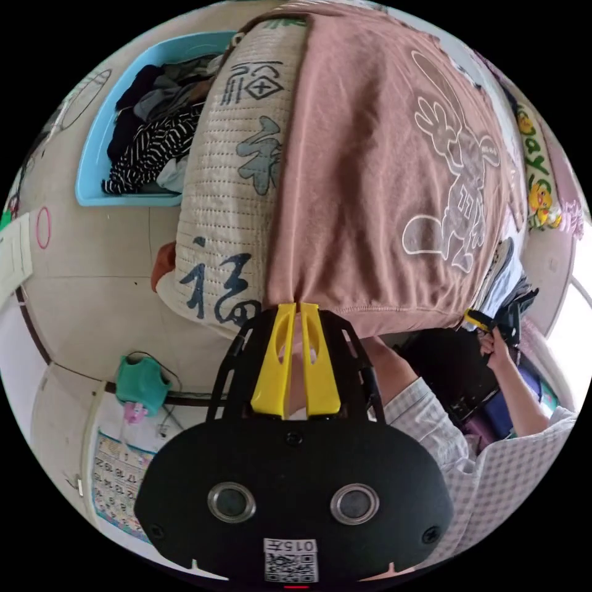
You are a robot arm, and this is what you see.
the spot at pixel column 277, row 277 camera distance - 5.5 inches
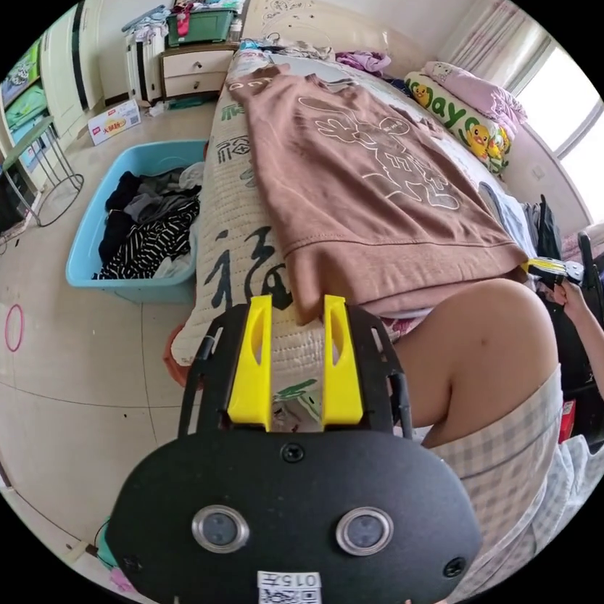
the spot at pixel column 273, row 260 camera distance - 7.4 inches
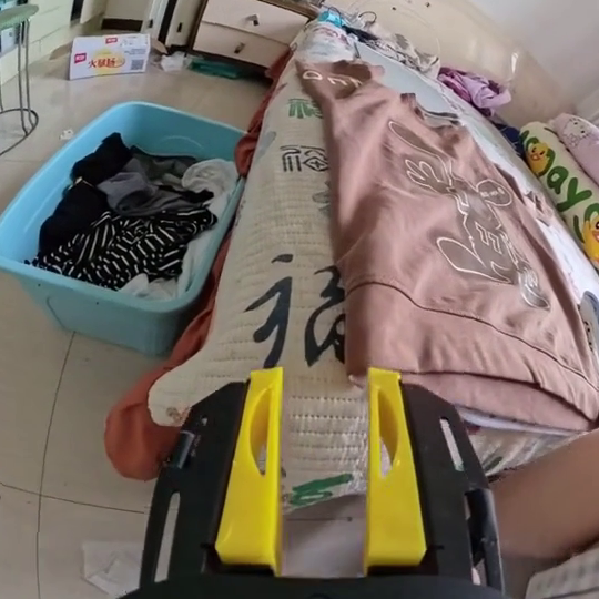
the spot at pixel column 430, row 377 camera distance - 9.0 inches
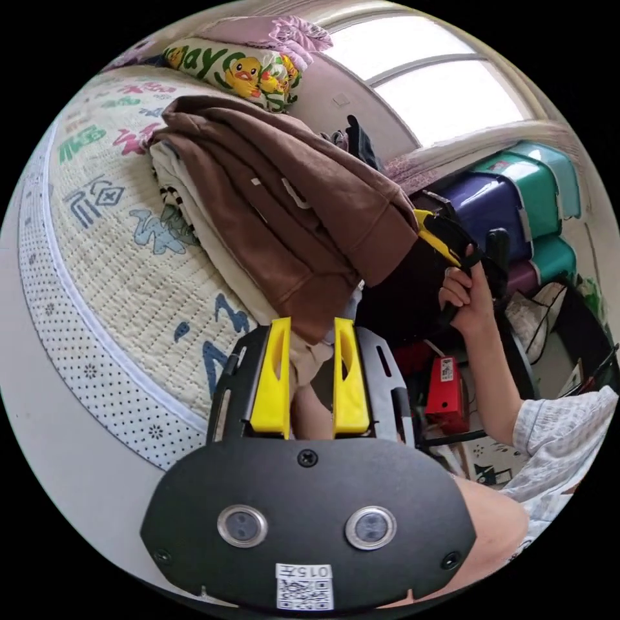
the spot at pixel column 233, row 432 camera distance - 2.2 inches
